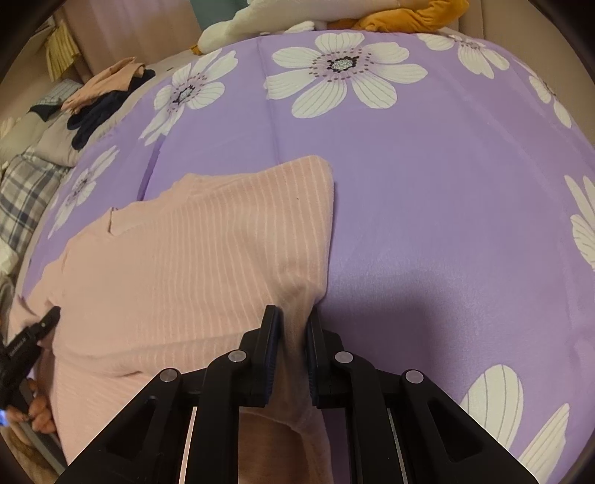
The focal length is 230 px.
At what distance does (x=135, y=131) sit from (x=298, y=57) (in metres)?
0.371

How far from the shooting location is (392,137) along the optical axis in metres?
0.163

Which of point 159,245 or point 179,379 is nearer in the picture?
point 179,379

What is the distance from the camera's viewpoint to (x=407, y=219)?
12.6 centimetres

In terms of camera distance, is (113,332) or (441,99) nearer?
(113,332)

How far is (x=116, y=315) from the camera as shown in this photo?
0.433 ft

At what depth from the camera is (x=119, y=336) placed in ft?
0.400

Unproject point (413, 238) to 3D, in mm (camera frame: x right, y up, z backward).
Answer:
(67, 10, -119)

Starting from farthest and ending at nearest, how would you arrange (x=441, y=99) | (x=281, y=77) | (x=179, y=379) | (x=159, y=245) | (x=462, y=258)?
1. (x=281, y=77)
2. (x=441, y=99)
3. (x=159, y=245)
4. (x=462, y=258)
5. (x=179, y=379)

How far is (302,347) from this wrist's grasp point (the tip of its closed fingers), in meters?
0.030

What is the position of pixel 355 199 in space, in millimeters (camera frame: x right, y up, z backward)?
(38, 36, -142)

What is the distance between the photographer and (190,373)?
0.231ft

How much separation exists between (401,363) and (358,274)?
0.051m

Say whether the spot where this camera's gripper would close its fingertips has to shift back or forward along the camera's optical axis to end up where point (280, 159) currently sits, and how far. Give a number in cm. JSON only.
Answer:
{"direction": "forward", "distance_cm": 5.0}

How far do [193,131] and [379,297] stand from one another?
29.4 centimetres

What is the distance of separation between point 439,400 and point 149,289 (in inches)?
6.79

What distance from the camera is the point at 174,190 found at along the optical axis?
7.28 inches

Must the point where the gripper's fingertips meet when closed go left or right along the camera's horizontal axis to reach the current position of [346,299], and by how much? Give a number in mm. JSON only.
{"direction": "right", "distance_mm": 24}

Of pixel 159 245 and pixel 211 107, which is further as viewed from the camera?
pixel 211 107

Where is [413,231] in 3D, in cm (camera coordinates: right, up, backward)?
(6.8, 1.4, -12.1)

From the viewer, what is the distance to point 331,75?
229 mm

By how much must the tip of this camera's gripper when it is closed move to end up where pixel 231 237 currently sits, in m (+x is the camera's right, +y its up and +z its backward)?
(-0.041, 0.048, -0.007)

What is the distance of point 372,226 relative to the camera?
12.9 cm

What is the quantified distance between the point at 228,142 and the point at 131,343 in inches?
8.16

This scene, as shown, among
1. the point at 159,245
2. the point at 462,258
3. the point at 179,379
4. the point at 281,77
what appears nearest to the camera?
the point at 179,379

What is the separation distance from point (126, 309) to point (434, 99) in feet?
1.155

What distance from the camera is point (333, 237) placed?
0.430 ft
